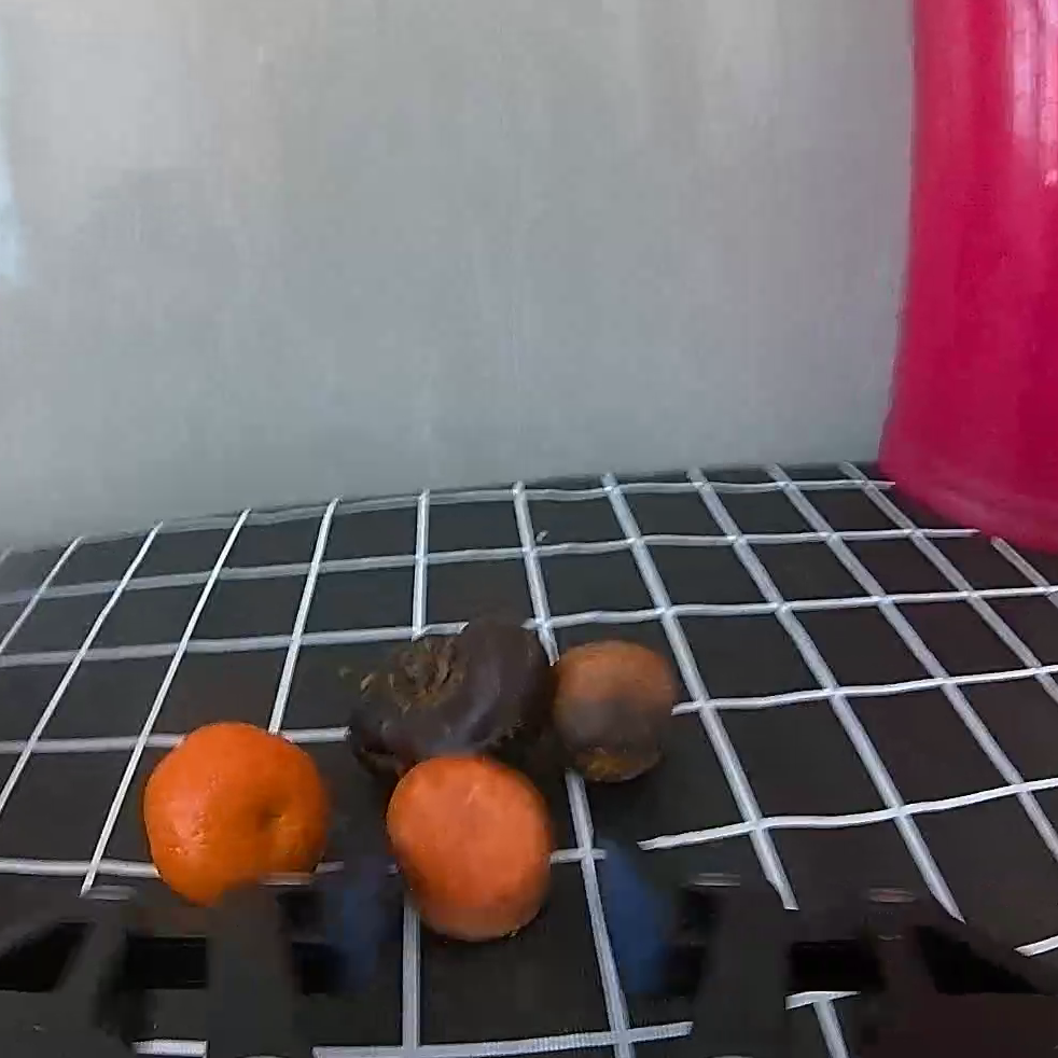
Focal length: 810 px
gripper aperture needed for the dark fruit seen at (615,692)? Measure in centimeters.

2.7 cm wide.

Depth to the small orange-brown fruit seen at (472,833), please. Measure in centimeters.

It's 14.5 cm away.

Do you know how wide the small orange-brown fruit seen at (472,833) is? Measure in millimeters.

The small orange-brown fruit seen at (472,833): about 30 mm.

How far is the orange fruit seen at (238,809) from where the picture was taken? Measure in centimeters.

14.5 cm, roughly.

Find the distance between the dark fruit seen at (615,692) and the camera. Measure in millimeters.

Its depth is about 177 mm.

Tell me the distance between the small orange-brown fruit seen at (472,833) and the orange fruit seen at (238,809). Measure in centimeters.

It's about 4.4 cm.

